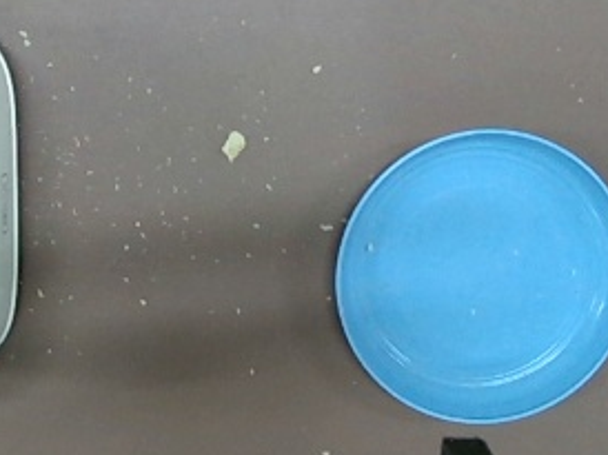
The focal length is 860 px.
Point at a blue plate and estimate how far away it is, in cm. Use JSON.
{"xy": [487, 276], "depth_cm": 58.3}
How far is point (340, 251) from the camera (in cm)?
56.1
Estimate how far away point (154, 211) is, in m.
0.581
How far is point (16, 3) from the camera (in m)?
0.567
